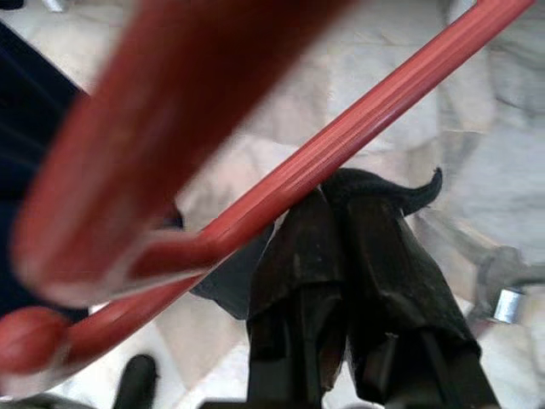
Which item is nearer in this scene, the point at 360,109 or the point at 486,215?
the point at 360,109

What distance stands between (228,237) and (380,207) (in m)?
0.035

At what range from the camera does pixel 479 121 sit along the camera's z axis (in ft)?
2.560

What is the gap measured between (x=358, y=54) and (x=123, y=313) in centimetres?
89.3

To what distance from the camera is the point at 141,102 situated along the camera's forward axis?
49 mm

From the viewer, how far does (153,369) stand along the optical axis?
2.095 ft

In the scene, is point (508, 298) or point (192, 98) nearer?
point (192, 98)

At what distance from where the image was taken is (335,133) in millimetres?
81

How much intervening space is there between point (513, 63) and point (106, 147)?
102.8cm

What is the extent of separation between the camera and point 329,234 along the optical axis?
0.070m

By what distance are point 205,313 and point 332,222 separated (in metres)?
0.645

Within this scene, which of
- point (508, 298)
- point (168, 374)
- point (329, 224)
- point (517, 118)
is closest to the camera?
point (329, 224)

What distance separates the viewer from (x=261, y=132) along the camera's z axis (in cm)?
79.2

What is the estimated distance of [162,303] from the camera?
0.078m

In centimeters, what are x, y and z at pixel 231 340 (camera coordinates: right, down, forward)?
(-7.8, 26.1, 64.7)

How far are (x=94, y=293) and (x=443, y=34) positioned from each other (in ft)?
0.328

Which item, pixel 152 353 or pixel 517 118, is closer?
pixel 152 353

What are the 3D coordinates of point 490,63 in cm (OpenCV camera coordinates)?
(52.0, -32.8, 82.4)

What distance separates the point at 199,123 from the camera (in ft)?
0.170

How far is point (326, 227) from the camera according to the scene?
71mm

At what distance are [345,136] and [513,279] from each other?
13.86 inches

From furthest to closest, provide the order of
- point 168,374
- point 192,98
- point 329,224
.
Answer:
point 168,374 → point 329,224 → point 192,98

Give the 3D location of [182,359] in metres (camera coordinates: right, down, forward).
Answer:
(-0.168, 0.295, 0.643)
